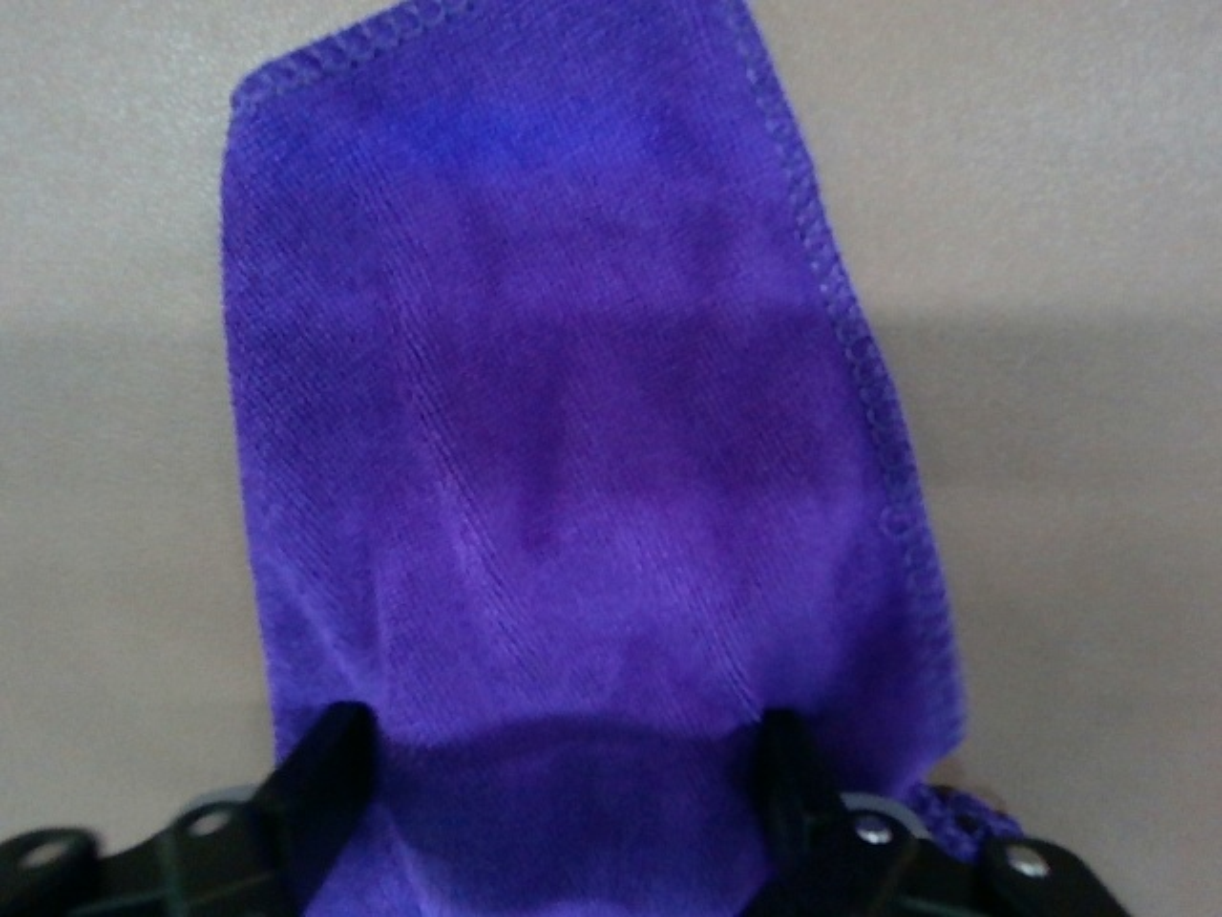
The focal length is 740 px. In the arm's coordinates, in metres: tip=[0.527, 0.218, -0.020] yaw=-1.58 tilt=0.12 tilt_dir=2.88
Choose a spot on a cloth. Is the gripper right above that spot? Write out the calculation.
Cloth: pixel (579, 472)
Where the gripper would land: (567, 730)
Offset right in the picture ≈ 0.005 m
Offset up in the picture ≈ 0.065 m
Picture right, in the arm's axes = (cos(yaw), sin(yaw)) = (cos(-1.58), sin(-1.58)) = (-0.009, -1.000)
Picture up, in the arm's axes = (-sin(yaw), cos(yaw)) = (1.000, -0.009)
Move = offset right × picture right + offset up × picture up = 0.005 × (-0.009, -1.000) + 0.065 × (1.000, -0.009) = (0.065, -0.006) m
Target = tip + move = (0.527, 0.218) + (0.065, -0.006) = (0.592, 0.212) m
Length of the move = √(0.065² + (-0.006)²) = 0.065 m
Lined up (within 0.02 m)? 0.065 ≥ 0.02, so no
